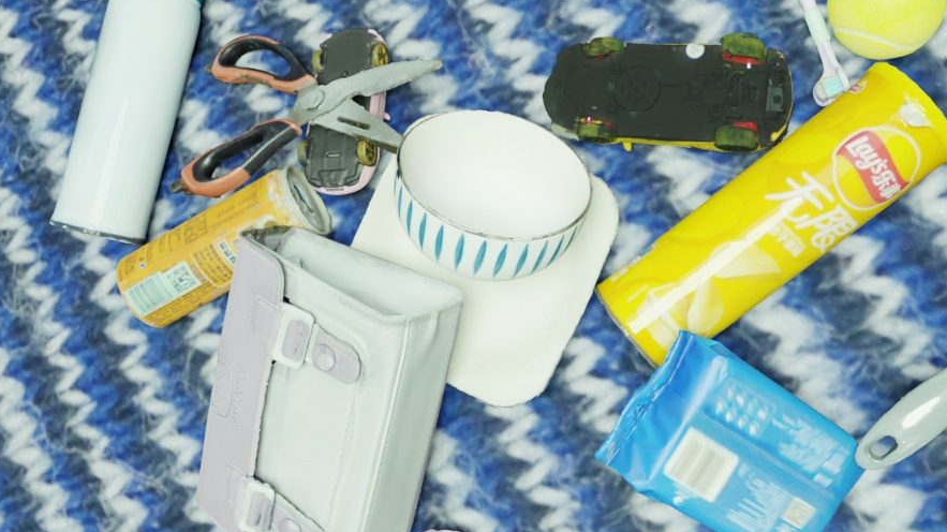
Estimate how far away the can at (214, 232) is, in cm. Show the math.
Opposite edges: (125, 302), (316, 192)
True size ≈ 15.5 cm
Size in the image = √((316 - 125)² + (302 - 192)²) = 220 px
Focal length ≈ 980 px
Distance = focal length × true size / size in the image = 980 × 15.5 / 220 = 69.0 cm
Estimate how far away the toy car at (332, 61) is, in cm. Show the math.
Opposite edges: (359, 27), (334, 194)
True size ≈ 11.8 cm
Size in the image = √((359 - 334)² + (194 - 27)²) = 169 px
Distance = focal length × true size / size in the image = 980 × 11.8 / 169 = 68.4 cm
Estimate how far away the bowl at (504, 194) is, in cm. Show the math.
Opposite edges: (393, 194), (591, 194)
True size ≈ 11.8 cm
Size in the image = 591 - 393 = 198 px
Distance = focal length × true size / size in the image = 980 × 11.8 / 198 = 58.4 cm
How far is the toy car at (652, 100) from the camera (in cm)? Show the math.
Opposite edges: (542, 94), (793, 94)
True size ≈ 15.8 cm
Size in the image = 793 - 542 = 251 px
Distance = focal length × true size / size in the image = 980 × 15.8 / 251 = 61.7 cm
